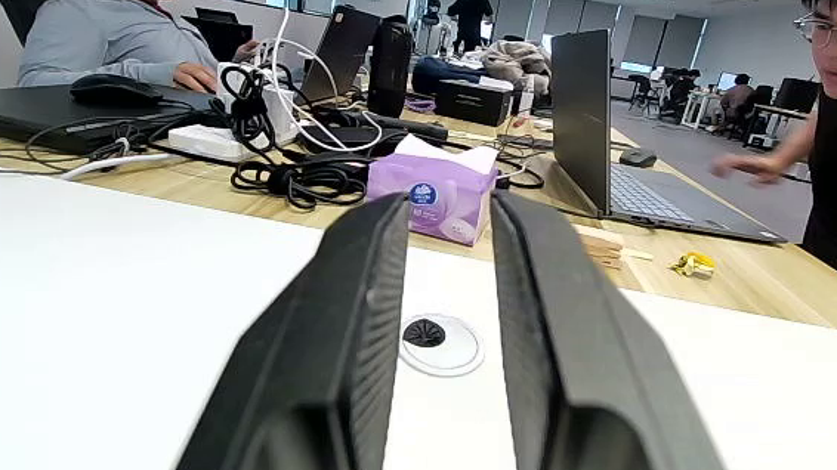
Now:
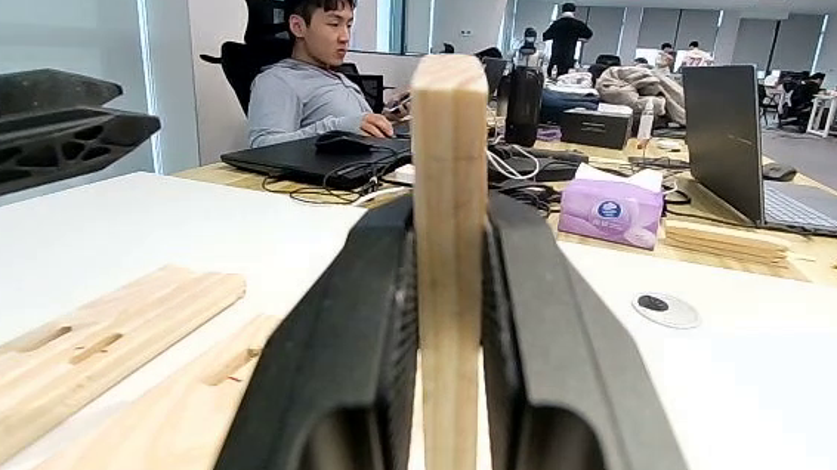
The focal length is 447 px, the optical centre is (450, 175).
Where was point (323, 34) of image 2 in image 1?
out of view
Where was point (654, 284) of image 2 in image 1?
[441, 301]
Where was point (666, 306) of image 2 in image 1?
[441, 337]
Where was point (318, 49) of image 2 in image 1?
out of view
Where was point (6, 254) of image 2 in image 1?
out of view
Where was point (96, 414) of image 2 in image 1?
out of view
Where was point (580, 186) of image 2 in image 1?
[394, 164]
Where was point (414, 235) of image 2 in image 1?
moved
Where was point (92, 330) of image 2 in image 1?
out of view
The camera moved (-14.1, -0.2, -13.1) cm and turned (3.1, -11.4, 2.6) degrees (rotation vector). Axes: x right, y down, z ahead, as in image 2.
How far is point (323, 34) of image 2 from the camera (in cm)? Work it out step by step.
In image 1: out of view, so can't triangulate
Estimated depth ≈ 133.0 cm
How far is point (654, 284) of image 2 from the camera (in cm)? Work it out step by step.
In image 1: (441, 301)
Lens distortion: small
Corrected for the turn = (441, 301) rotated by (-3.1, 11.4, -2.6) degrees = (538, 328)
Disparity in x = 538 − 654 = -116 px
Pixels from centre = 538 − 450 = 88 px
Depth = (focal length × move right − pixels from centre × move ahead) ÷ disparity = (447 × (-14.1) − 88 × (-13.1)) ÷ (-116) = (-6302.7 − (-1152.8)) ÷ (-116) = -5149.9 ÷ (-116) = 44.4 cm
